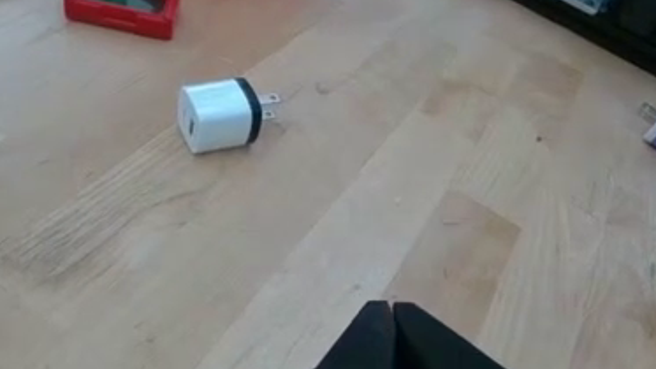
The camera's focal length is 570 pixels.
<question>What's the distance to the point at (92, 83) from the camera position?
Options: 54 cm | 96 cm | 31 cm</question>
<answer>31 cm</answer>
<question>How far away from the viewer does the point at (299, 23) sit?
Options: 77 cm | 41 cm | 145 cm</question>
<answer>41 cm</answer>
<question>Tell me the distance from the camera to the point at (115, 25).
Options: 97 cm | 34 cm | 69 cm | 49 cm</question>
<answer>34 cm</answer>
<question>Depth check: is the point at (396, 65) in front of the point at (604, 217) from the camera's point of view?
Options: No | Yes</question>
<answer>No</answer>
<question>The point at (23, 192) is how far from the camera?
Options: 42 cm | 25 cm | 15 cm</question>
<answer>25 cm</answer>
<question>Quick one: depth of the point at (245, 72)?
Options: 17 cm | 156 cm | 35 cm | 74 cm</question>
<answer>35 cm</answer>
